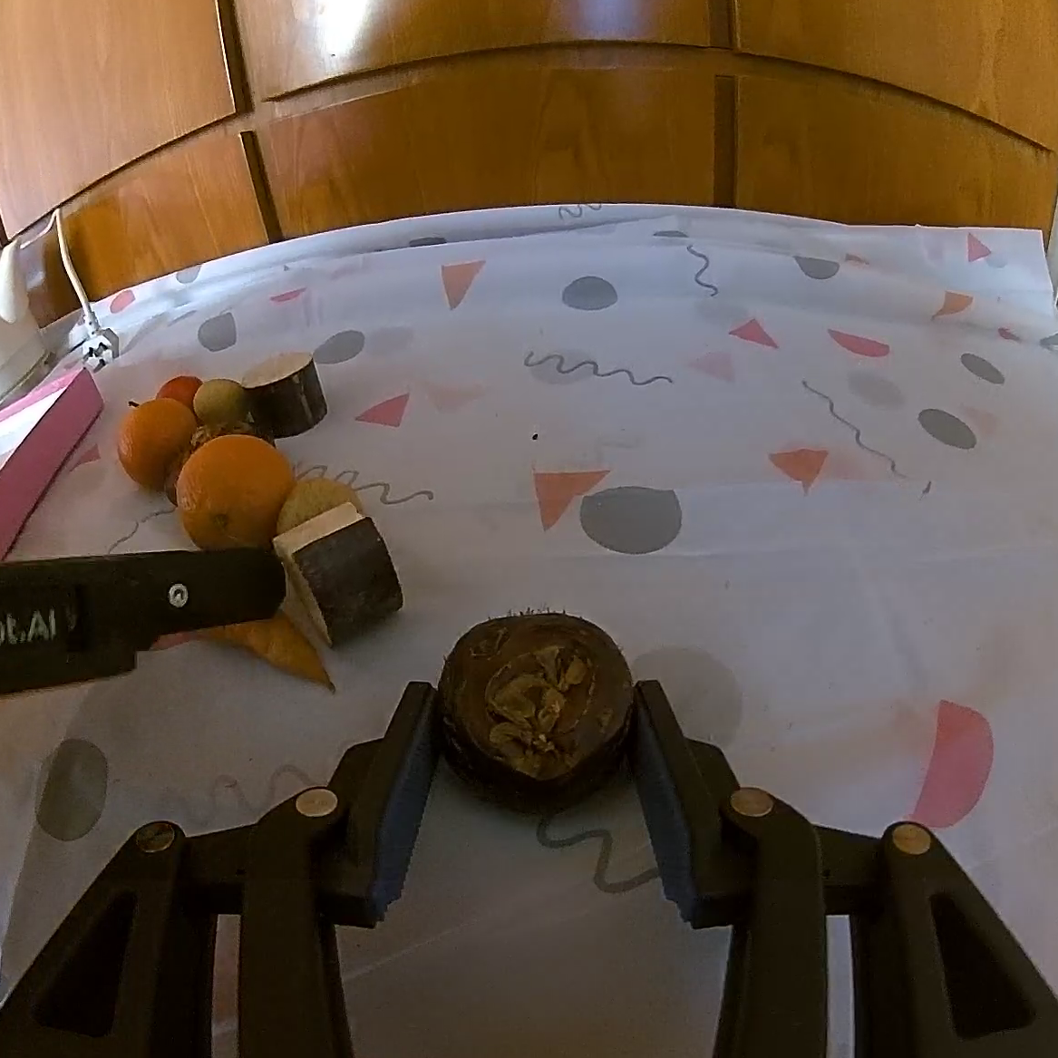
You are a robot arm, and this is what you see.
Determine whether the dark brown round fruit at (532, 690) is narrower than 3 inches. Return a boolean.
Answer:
True
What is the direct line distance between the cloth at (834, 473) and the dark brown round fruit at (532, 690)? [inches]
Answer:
Approx. 5.5 inches
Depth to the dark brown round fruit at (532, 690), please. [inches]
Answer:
Approx. 4.1 inches
